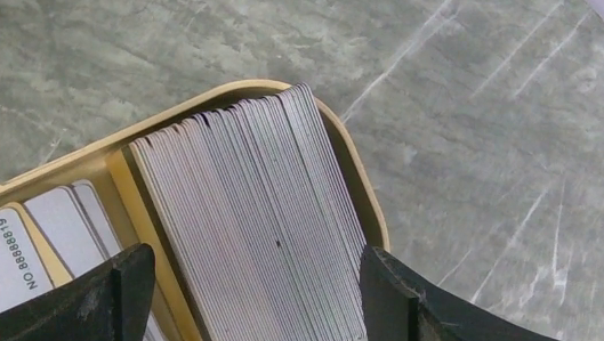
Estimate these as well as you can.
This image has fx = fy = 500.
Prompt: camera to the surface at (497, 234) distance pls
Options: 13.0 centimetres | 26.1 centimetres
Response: 26.1 centimetres

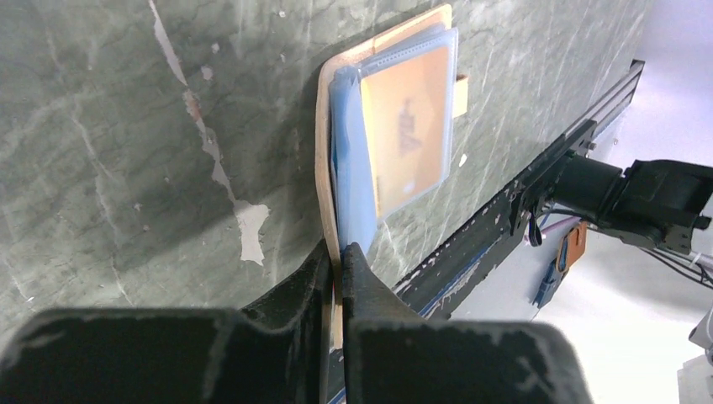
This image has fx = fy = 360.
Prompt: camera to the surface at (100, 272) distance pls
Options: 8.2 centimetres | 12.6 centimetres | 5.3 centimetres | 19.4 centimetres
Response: 12.6 centimetres

